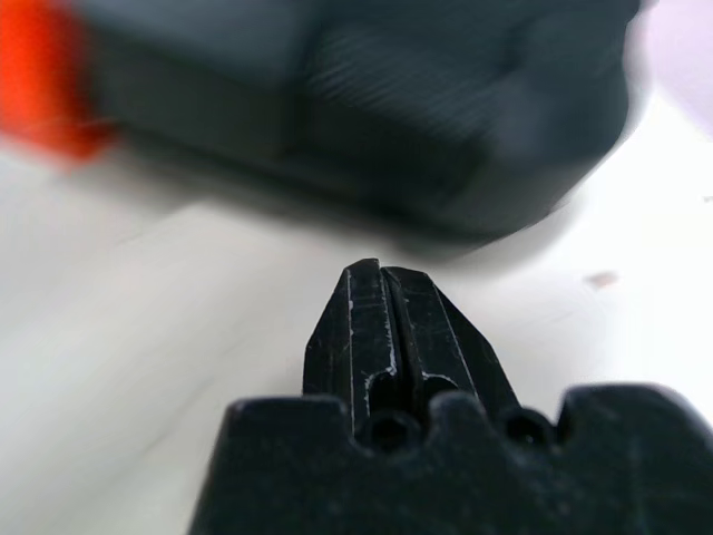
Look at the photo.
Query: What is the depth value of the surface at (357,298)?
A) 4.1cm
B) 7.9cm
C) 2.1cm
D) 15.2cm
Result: B
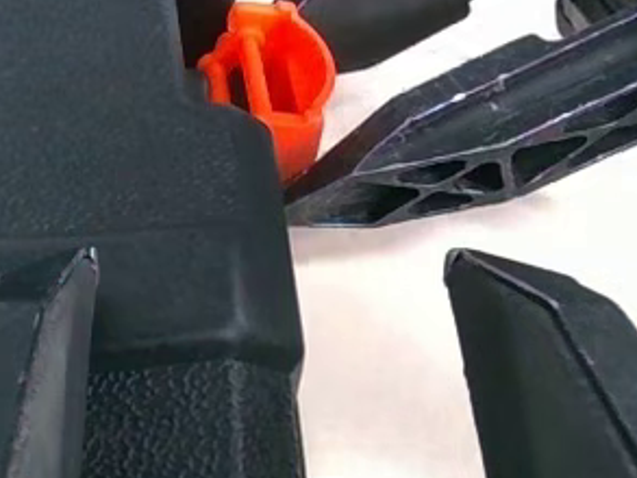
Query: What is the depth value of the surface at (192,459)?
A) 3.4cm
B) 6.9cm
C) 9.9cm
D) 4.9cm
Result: C
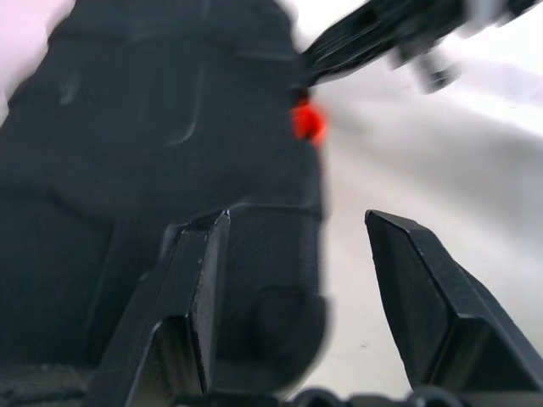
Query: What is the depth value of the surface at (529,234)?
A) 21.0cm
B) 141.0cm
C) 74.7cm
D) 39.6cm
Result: A
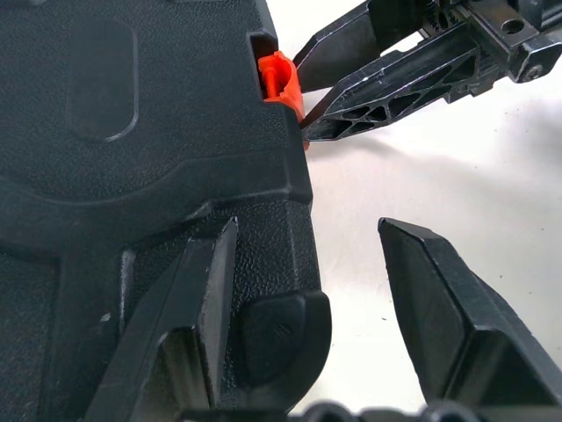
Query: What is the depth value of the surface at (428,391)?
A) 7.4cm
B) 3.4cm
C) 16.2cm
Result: A
